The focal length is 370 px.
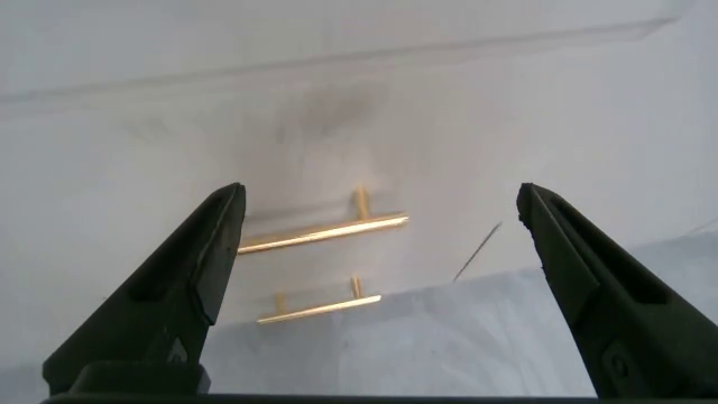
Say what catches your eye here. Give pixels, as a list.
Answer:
- bottom handle (322, 309)

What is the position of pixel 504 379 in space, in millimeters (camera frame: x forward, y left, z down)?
(614, -248, 306)

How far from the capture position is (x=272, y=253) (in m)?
0.32

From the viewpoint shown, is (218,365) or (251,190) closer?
(251,190)

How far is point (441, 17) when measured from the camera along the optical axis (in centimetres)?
17.1

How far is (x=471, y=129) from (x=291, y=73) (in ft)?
0.43

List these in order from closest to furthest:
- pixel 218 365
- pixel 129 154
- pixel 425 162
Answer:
pixel 129 154 → pixel 425 162 → pixel 218 365

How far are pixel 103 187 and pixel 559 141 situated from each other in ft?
1.05

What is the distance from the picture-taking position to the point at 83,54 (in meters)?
0.14

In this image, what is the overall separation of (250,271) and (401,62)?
24.7 centimetres

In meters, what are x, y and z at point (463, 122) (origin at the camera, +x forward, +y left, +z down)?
(0.239, -0.070, -0.050)

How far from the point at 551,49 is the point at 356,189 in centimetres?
15.0

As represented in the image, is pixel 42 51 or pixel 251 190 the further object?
pixel 251 190

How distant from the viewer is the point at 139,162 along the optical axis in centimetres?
19.8

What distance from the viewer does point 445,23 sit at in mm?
174

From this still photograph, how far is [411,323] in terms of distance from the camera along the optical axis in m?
0.66

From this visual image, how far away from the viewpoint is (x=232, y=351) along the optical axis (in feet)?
2.08

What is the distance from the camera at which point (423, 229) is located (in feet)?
1.20
